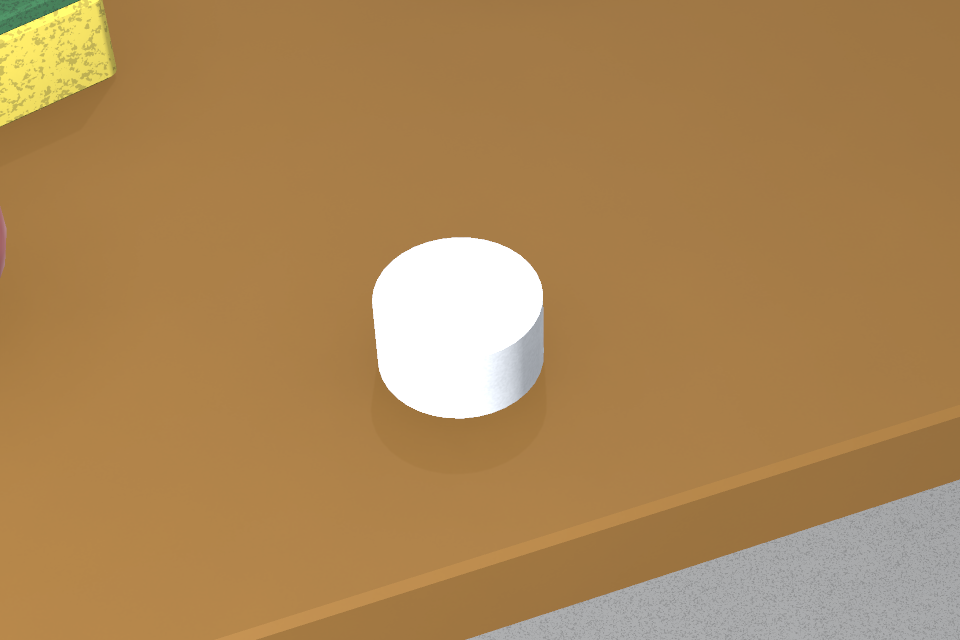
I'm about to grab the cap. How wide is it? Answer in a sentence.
To fit around the cap, the fingers should spread 1.6 inches.
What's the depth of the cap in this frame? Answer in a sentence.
Measured from the camera, the cap is 19.4 inches away.
